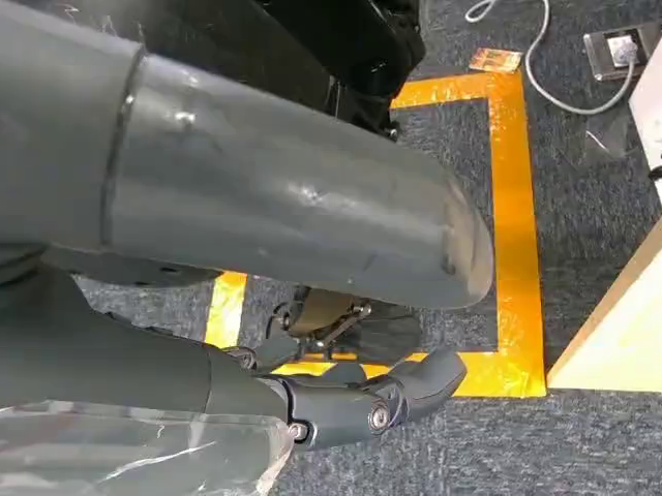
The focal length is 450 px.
camera depth of the spot at pixel x=242, y=316 - 815 millimetres
camera depth of the carpet at x=570, y=195 - 737 millimetres
camera depth of the spot at pixel x=478, y=465 - 603 millimetres
camera depth of the spot at pixel x=554, y=241 - 710 millimetres
camera depth of the spot at pixel x=467, y=401 - 644 millimetres
camera depth of the spot at pixel x=455, y=141 - 854 millimetres
